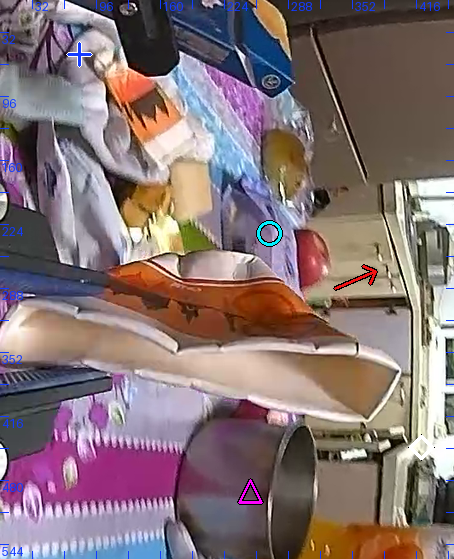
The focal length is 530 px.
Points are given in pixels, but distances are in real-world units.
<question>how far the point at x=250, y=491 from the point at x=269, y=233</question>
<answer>about 0.24 metres</answer>
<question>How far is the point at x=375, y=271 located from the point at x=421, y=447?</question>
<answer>about 1.16 metres</answer>
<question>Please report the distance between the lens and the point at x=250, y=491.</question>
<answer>about 0.39 metres</answer>
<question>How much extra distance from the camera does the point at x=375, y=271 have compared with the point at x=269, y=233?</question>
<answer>about 1.82 metres</answer>
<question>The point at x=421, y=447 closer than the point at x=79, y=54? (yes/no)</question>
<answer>no</answer>
